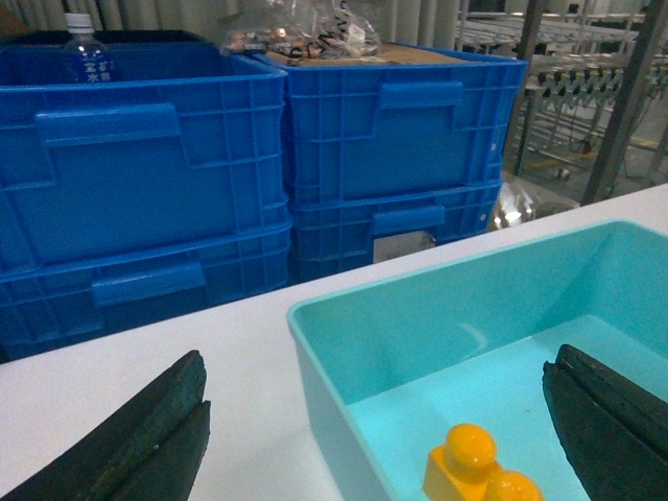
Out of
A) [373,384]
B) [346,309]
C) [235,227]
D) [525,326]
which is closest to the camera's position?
[346,309]

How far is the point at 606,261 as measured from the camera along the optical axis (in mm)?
374

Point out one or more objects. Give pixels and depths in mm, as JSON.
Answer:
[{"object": "yellow brick", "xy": [479, 474], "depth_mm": 207}]

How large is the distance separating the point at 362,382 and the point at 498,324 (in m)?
0.127

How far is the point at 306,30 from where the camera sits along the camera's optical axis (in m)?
0.616

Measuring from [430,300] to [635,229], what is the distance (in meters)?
0.199

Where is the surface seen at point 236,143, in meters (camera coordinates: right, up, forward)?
(-0.103, 0.113, 0.400)

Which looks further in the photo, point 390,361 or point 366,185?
point 366,185

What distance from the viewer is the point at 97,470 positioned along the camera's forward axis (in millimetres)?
64

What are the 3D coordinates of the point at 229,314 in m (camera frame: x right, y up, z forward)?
(-0.113, -0.051, 0.411)

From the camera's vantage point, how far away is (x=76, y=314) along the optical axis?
41.5 centimetres

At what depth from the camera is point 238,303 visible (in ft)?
1.409

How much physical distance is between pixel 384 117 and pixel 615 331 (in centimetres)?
32.2

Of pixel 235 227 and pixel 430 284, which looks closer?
pixel 430 284

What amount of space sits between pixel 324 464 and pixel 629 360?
10.55 inches

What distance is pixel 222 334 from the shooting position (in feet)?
1.269

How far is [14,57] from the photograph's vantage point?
2.036 ft

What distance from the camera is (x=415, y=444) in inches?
11.10
